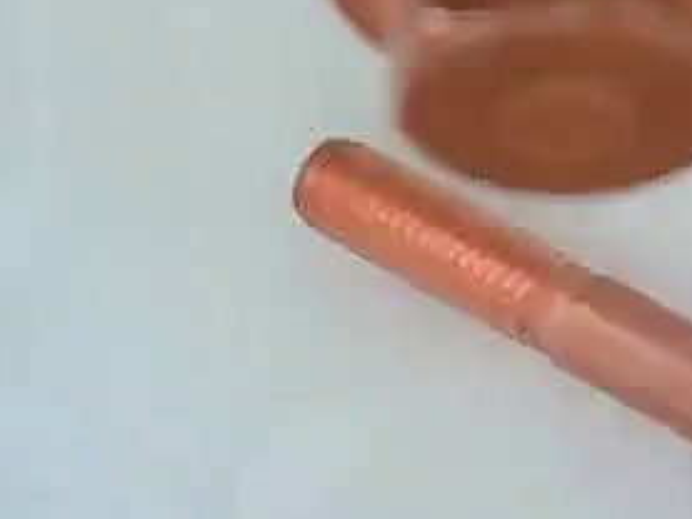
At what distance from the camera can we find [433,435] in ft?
0.88

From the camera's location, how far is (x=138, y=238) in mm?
243

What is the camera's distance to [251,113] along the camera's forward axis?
0.24 meters

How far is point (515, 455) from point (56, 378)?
0.11 meters

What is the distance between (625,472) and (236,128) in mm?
124

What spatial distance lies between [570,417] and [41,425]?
121 millimetres

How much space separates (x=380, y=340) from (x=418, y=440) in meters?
0.03

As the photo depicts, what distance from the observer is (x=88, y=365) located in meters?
0.25

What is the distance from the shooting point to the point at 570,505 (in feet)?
0.91

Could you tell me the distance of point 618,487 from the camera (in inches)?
11.00

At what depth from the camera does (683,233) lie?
0.27 metres

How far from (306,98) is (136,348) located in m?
0.07

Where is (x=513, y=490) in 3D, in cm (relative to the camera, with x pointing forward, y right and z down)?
(27.4, 3.9, 5.3)

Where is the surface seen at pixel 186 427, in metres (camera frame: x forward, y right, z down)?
(0.255, -0.036, 0.037)

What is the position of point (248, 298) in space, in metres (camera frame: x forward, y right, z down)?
(0.251, -0.022, 0.009)

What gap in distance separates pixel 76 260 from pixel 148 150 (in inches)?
1.12

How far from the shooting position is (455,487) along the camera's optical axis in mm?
271

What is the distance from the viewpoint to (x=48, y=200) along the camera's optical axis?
237 mm
